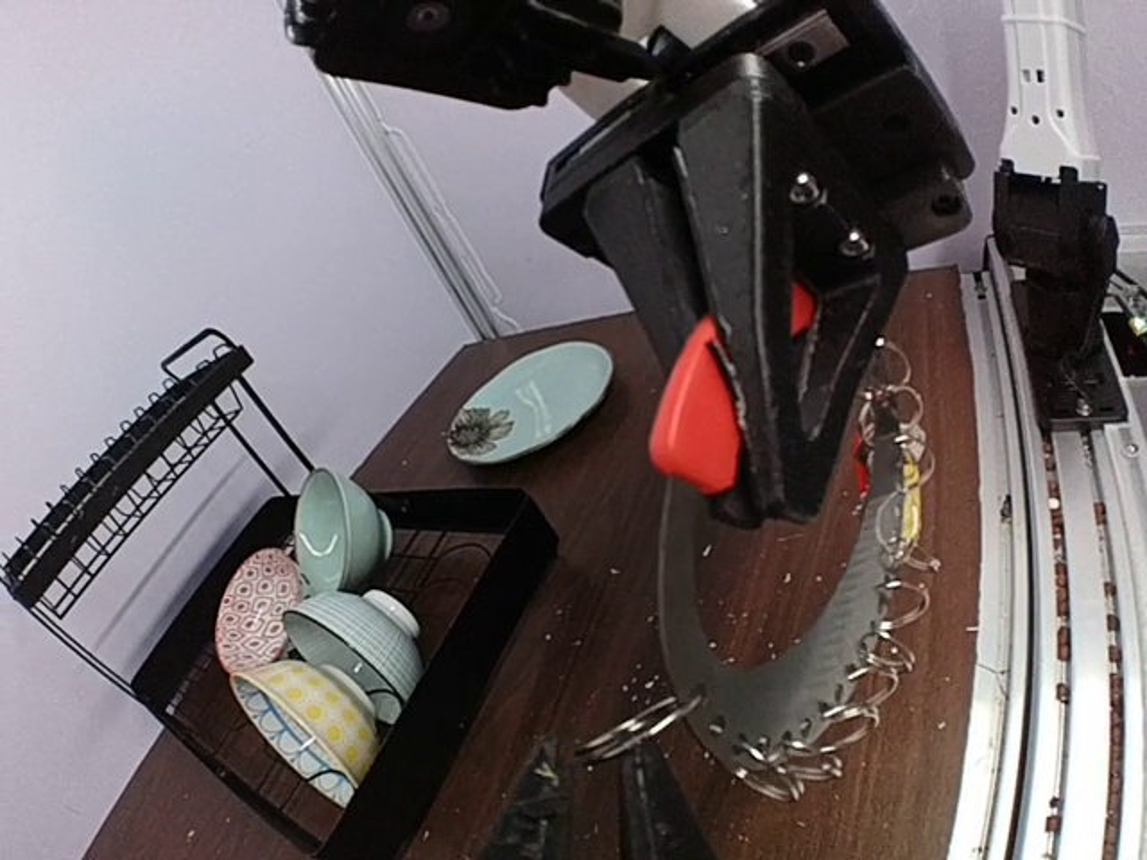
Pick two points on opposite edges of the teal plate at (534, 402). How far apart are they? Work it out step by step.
Real size ≈ 19.4 cm
Opposite edges: (455, 454), (607, 353)
Size in pixels = sqrt((607 - 455)^2 + (454 - 353)^2) = 182 px
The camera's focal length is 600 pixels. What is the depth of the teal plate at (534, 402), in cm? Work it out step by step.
Depth = focal length * real size / size in pixels = 600 * 19.4 / 182 = 64.0 cm
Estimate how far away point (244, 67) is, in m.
0.595
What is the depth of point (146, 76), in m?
0.489
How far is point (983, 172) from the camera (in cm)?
47.4
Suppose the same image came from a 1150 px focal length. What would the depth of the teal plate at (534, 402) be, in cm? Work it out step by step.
Depth = focal length * real size / size in pixels = 1150 * 19.4 / 182 = 122.6 cm
